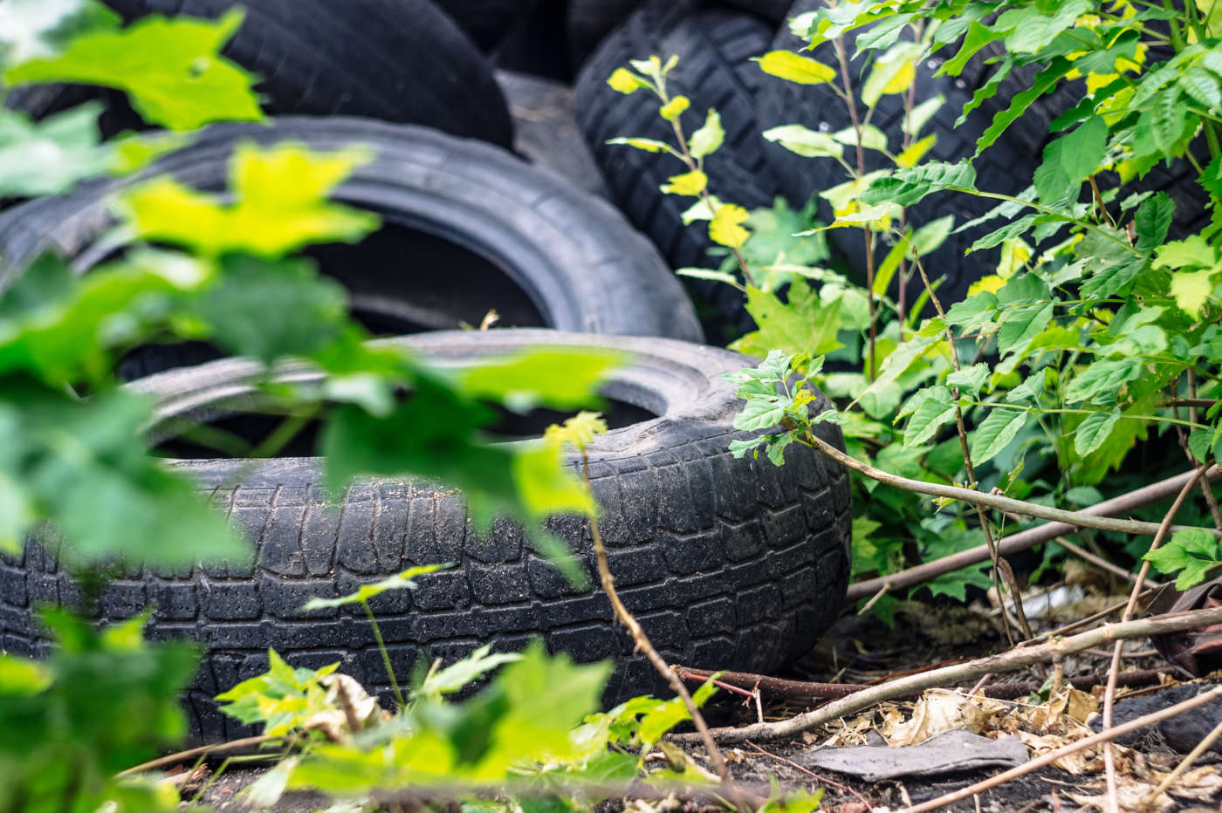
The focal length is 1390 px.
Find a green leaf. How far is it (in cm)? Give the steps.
Pixel: (257, 208)
Edge pixels: (130, 217), (372, 213)
Apparent size = √((372 − 130)² + (217 − 213)²) = 242 px
Real size ≈ 9.0 cm
Depth = focal length × real size ÷ apparent size = 1390 × 9.0 ÷ 242 = 51.7 cm
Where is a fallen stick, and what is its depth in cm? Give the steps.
Pixel: (851, 688)
Edge pixels: (675, 670), (1155, 681)
Apparent size = √((1155 − 675)² + (681 − 670)²) = 480 px
Real size ≈ 36.0 cm
Depth = focal length × real size ÷ apparent size = 1390 × 36.0 ÷ 480 = 104.2 cm
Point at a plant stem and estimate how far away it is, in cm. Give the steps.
Pixel: (981, 495)
Edge pixels: (800, 440), (1155, 532)
Apparent size = √((1155 − 800)² + (532 − 440)²) = 367 px
Real size ≈ 26.1 cm
Depth = focal length × real size ÷ apparent size = 1390 × 26.1 ÷ 367 = 98.9 cm
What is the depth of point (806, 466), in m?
1.121
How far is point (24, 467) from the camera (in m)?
0.523
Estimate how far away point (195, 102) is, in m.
0.587
